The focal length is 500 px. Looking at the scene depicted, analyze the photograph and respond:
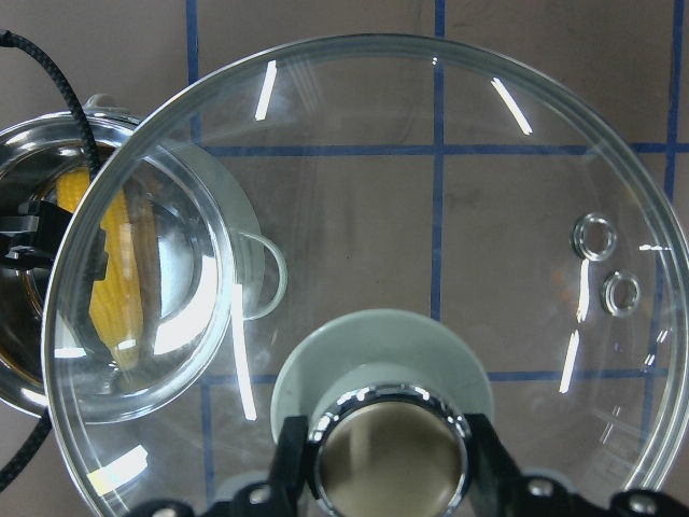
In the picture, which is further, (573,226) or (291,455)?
(573,226)

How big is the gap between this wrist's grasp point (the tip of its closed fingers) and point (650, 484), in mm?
118

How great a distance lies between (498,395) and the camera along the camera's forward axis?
0.532 meters

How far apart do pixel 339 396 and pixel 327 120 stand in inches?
15.22

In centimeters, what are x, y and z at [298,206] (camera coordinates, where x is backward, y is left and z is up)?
(-50.2, 5.3, 4.9)

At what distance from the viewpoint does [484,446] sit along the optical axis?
0.134 meters

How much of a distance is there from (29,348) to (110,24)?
31.2 centimetres

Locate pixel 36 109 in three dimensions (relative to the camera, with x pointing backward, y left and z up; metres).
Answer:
(-0.489, 0.311, 0.144)

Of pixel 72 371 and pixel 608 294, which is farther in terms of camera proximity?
pixel 608 294

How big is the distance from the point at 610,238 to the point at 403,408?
43.4 centimetres

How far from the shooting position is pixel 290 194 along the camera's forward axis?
0.498m

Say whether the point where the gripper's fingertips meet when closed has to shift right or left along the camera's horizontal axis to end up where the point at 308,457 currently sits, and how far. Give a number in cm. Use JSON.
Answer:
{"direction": "left", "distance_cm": 2.2}

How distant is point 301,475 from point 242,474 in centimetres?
33.4

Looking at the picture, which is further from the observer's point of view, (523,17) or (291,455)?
(523,17)

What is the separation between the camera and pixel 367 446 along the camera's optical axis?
13.5 centimetres

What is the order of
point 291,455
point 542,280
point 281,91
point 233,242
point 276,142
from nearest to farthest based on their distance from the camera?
point 291,455 → point 281,91 → point 233,242 → point 276,142 → point 542,280

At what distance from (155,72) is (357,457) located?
465 millimetres

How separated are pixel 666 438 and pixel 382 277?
0.336 m

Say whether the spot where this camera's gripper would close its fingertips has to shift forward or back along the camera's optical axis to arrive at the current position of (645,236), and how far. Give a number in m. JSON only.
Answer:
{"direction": "forward", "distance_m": 0.035}

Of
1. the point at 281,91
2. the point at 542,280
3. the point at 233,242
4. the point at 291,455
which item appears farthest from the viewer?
the point at 542,280

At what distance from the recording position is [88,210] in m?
0.190

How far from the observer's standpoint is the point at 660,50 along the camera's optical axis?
1.613ft

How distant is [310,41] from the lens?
17.8cm

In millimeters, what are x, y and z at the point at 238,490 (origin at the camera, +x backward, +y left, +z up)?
(-112, 25, -53)

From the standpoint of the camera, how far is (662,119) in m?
0.500

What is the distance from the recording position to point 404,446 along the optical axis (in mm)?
134

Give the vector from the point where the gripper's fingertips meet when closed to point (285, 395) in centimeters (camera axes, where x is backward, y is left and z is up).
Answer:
(-0.3, 3.2, 1.4)
